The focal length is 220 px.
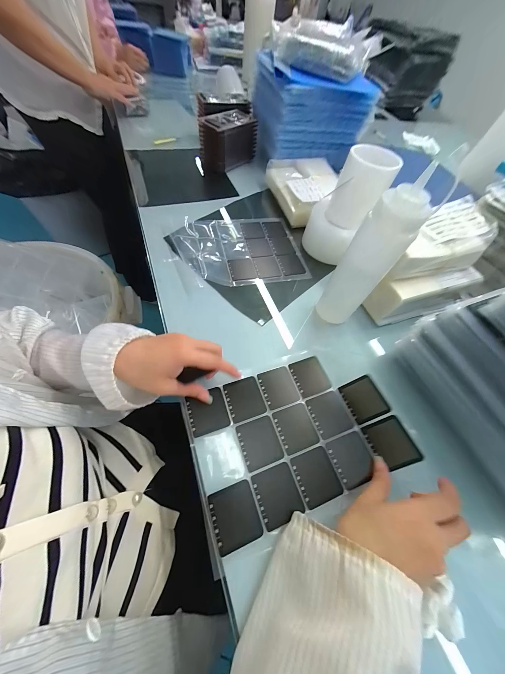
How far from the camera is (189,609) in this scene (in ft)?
1.008

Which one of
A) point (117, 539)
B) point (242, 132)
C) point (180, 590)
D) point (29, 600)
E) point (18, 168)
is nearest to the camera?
point (29, 600)

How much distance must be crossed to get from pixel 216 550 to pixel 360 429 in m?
0.219

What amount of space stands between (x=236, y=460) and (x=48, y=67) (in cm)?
97.9

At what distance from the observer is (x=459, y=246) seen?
1.102ft

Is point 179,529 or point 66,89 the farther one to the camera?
point 66,89

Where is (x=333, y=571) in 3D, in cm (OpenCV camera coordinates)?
(7.0, 20.2, 19.1)

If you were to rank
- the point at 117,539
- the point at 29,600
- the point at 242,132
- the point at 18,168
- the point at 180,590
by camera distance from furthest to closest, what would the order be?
the point at 18,168 > the point at 242,132 > the point at 180,590 > the point at 117,539 > the point at 29,600

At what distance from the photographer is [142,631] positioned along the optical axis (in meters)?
0.240

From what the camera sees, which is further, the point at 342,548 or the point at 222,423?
the point at 222,423

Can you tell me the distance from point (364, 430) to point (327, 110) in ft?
2.325

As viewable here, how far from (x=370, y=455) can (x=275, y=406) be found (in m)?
0.134

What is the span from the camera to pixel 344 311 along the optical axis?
0.384 meters

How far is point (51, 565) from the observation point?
187mm

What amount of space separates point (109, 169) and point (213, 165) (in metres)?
0.609

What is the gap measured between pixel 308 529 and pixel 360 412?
0.511ft

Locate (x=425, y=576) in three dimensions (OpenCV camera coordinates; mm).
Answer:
(150, 207, 192)

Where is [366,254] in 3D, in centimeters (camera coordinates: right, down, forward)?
(15.2, -11.1, 29.7)

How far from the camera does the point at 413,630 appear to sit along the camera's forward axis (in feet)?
0.552

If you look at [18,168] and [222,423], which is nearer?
[222,423]

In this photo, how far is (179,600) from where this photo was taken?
0.296 meters

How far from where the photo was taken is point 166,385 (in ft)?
0.855

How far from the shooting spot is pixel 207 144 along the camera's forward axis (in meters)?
0.597
